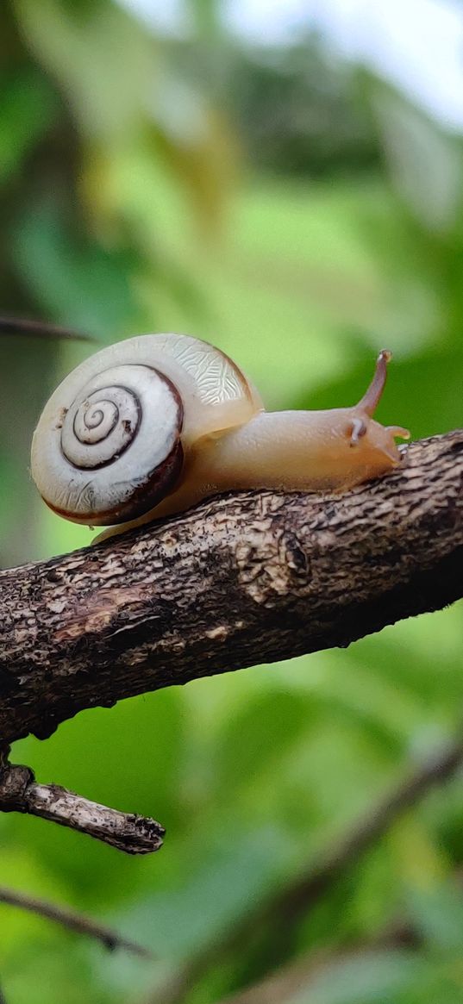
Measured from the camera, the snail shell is 10 centimeters away.
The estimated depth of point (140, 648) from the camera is 9 centimeters.
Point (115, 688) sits 9 centimeters from the camera.
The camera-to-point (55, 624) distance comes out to 9 centimeters.
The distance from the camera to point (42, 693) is 9 centimeters.
